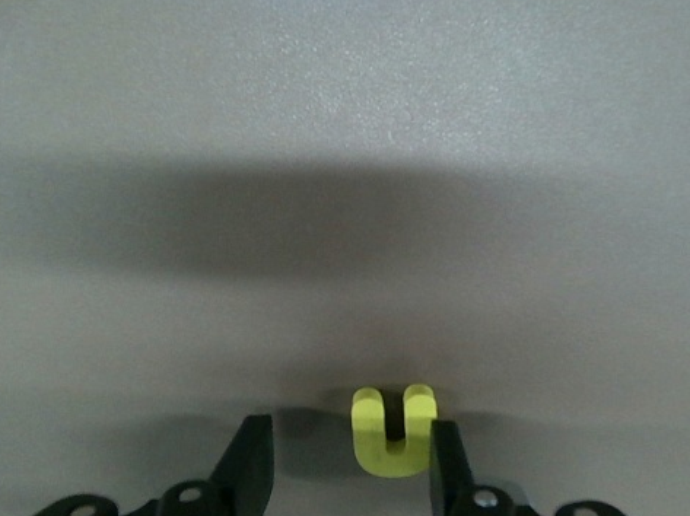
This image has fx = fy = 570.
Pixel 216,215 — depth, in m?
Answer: 0.154 meters.
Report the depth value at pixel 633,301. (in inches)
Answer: 6.0 inches.
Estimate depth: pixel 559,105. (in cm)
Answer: 14.4 centimeters.
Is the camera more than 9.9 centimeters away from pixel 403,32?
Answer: Yes.
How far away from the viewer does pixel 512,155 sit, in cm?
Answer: 14.7 centimeters.
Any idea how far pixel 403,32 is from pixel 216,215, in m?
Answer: 0.068 meters.
